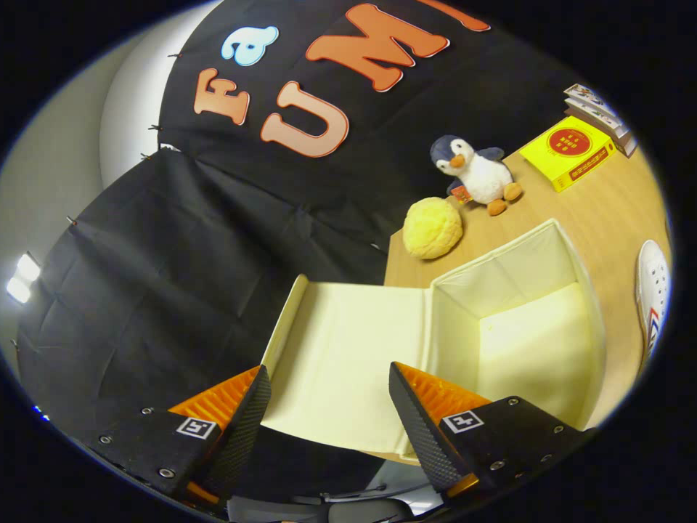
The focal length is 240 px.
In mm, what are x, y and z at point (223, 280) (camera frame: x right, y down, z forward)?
(-441, 72, 758)

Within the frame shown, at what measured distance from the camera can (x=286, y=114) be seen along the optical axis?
64.5 cm

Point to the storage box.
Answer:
(528,327)

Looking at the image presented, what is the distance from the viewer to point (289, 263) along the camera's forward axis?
972 millimetres

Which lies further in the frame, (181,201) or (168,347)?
(181,201)

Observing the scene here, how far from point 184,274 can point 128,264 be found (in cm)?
24.1

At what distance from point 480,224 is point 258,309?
29.58 inches

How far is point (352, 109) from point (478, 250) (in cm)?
58.8

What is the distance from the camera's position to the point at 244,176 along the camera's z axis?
929 mm

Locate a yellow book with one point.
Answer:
[568, 151]

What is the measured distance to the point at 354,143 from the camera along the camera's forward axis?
712 mm

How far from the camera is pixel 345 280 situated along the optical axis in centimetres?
102.4

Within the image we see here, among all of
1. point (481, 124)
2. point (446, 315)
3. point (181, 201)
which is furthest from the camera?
point (181, 201)

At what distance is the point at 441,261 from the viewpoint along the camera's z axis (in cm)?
56.1

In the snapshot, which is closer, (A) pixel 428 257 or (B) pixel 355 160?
(A) pixel 428 257

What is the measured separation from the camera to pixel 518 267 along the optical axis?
9.68 inches

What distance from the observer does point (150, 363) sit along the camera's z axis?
0.496 m

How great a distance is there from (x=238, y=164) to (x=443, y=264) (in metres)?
0.915

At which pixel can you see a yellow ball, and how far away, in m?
[432,227], 0.510 m

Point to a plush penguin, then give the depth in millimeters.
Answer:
(475, 173), 437 millimeters

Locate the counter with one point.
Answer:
[608,211]

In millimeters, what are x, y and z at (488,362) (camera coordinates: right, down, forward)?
(220, 171, 287)
